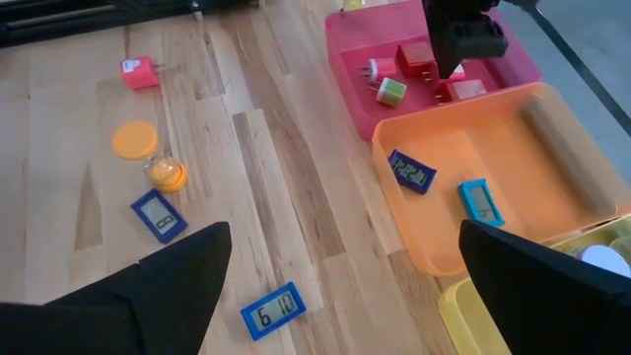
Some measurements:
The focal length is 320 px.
Prompt: Compute the offset of the blue clock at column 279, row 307 from the fingertips (where they meet when closed) in the camera frame, x right, y down, z forward, in cm.
Response: -5.5, 12.1, 23.3

Prompt: Using the camera's axis convention (x right, y down, z forward), give the vector in cm that goes from the gripper's fingertips to the small hourglass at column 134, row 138.
Response: -19.9, -5.8, 21.1

